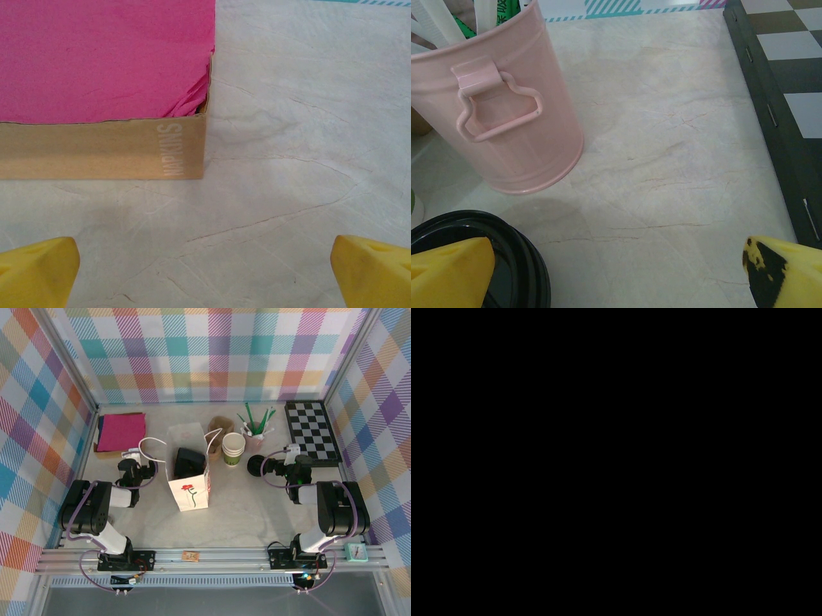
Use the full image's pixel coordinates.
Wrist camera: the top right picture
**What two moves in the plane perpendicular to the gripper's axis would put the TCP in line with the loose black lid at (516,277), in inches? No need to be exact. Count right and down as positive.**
-2, +1

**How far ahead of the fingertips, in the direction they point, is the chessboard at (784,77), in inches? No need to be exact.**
5

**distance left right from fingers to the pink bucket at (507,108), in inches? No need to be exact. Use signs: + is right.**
-2

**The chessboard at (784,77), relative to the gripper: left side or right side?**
right

